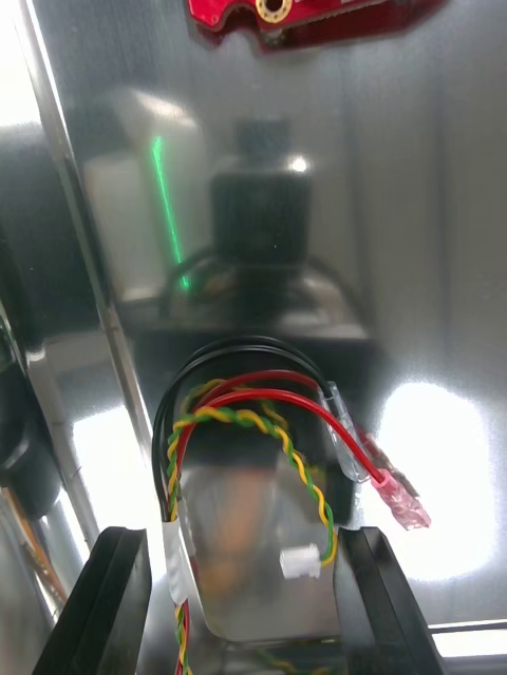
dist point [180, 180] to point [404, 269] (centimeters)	5.1
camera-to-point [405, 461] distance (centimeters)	10.6
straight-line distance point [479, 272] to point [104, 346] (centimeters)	8.7
